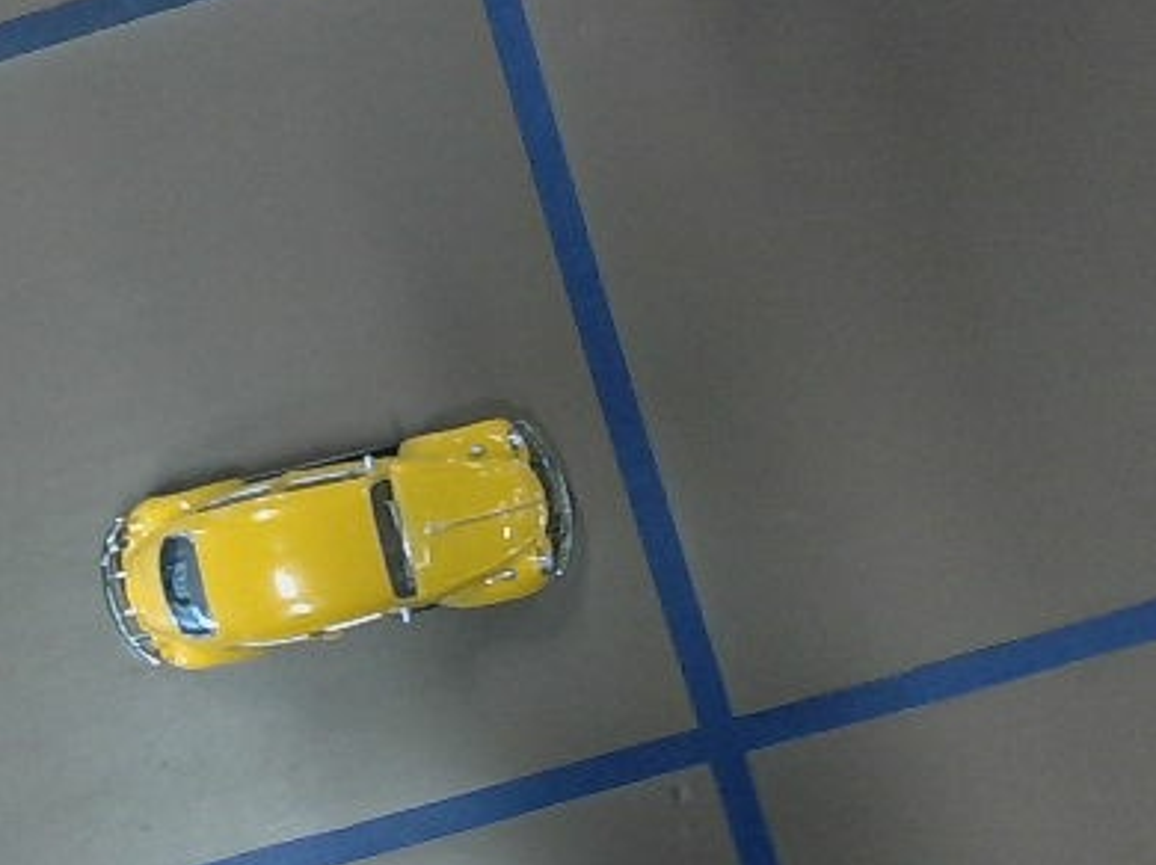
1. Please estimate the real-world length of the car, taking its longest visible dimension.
About 13.3 cm.
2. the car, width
Around 4.4 cm, I'd say.
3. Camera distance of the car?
It's 36.8 cm away.
